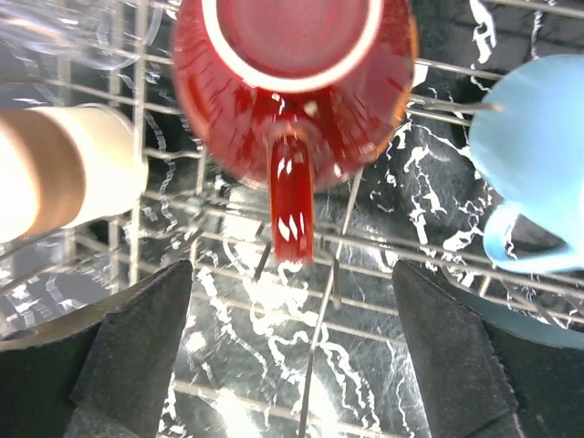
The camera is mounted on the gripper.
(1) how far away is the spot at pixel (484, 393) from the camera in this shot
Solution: I'd estimate 3.1 inches.
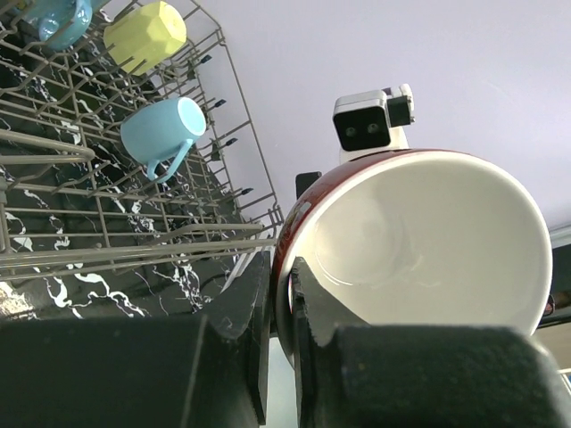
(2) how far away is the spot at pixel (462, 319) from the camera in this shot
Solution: I'd estimate 6.3 inches.
